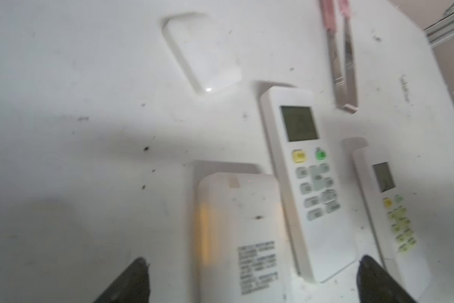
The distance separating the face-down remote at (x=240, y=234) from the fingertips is 44 millimetres.
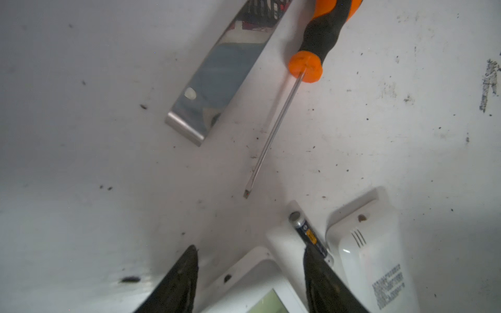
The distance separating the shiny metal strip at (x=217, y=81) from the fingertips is 84 millimetres.
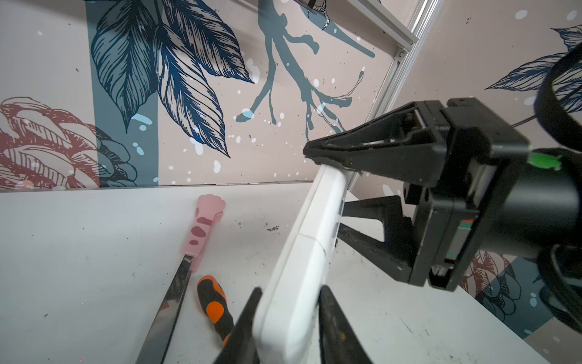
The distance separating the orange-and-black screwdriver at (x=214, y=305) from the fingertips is 170 millimetres.
